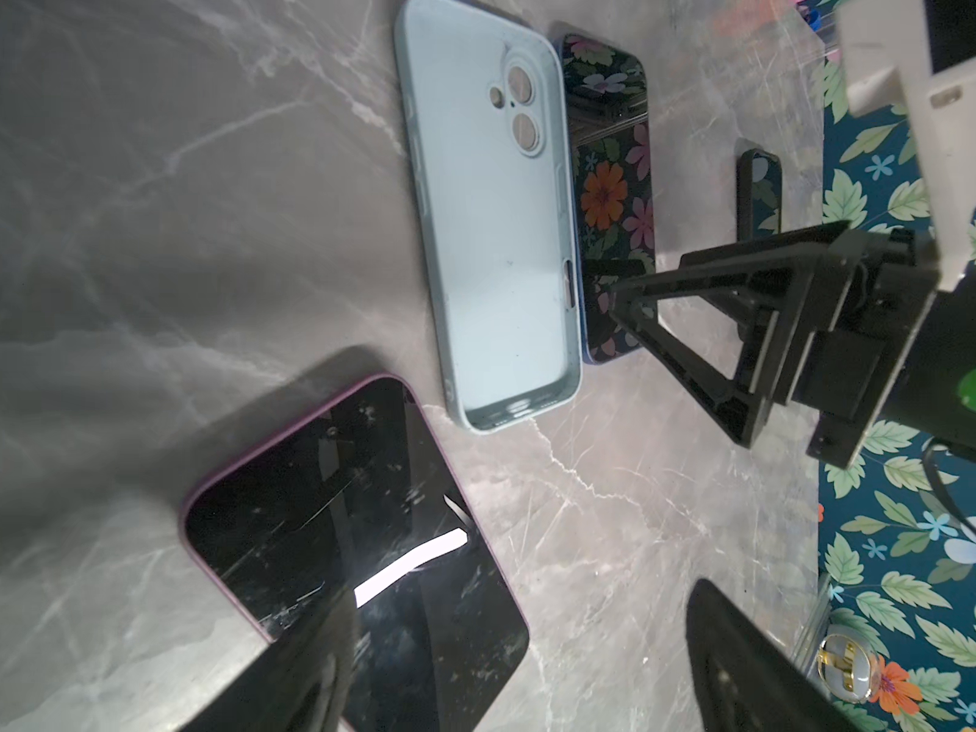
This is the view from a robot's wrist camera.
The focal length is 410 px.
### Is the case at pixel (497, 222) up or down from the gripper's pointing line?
up

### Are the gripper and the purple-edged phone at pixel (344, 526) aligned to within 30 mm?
no

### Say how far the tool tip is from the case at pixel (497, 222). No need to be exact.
approx. 14 cm

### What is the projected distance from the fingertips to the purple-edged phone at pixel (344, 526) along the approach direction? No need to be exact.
approx. 3 cm

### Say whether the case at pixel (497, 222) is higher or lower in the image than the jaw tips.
higher

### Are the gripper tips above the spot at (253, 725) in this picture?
yes

